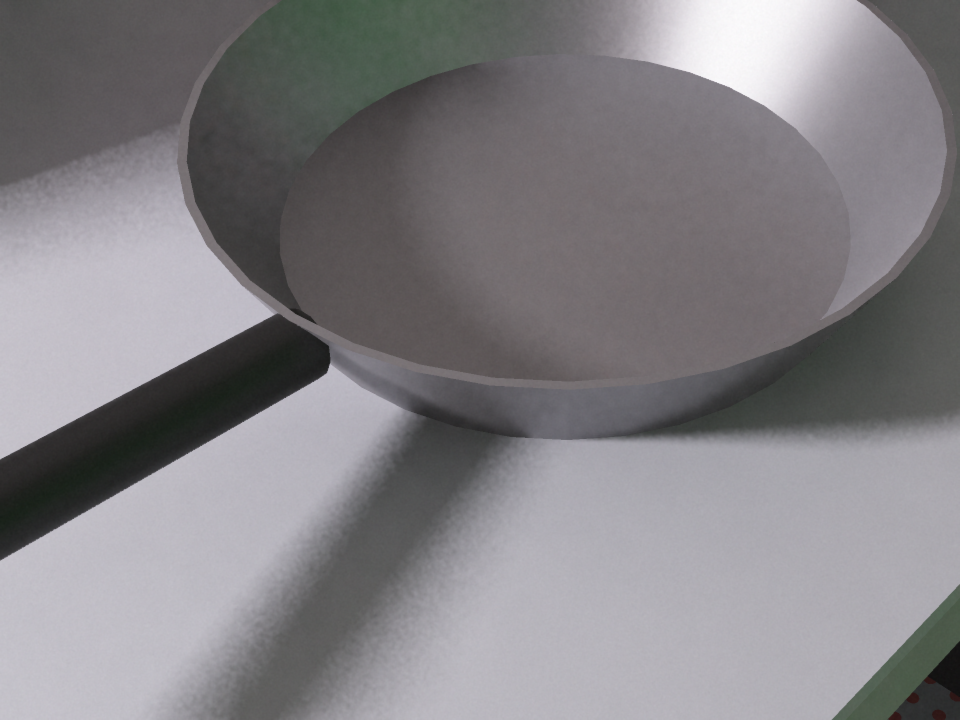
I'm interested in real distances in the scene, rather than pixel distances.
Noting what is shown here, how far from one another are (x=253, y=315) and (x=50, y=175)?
106 mm

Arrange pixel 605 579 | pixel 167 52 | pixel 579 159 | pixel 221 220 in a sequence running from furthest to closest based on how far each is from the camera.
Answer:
pixel 167 52, pixel 579 159, pixel 221 220, pixel 605 579

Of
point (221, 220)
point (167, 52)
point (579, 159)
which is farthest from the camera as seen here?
point (167, 52)

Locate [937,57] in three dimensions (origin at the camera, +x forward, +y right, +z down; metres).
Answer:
(0.652, 0.166, -0.110)

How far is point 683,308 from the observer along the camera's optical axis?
0.555 metres

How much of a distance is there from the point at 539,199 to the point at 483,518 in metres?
0.136

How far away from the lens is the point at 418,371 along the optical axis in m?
0.480

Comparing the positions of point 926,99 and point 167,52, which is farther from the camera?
point 167,52

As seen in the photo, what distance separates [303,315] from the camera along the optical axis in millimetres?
499

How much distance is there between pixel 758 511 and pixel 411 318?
126 millimetres

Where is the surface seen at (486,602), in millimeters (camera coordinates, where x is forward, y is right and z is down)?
(481, 2, 65)

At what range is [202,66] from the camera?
2.176 feet

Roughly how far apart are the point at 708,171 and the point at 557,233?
0.060m

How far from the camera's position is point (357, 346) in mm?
488

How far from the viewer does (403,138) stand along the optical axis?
62.1 centimetres

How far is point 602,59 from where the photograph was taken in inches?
25.64

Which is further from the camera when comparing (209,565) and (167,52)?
(167,52)

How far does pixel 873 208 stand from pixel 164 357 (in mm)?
228

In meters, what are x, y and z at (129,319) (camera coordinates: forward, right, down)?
(0.565, -0.110, -0.013)

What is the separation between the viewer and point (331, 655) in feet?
1.541

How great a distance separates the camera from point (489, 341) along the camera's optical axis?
0.547m

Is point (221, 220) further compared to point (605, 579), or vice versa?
point (221, 220)

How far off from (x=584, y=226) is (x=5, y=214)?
19.5cm
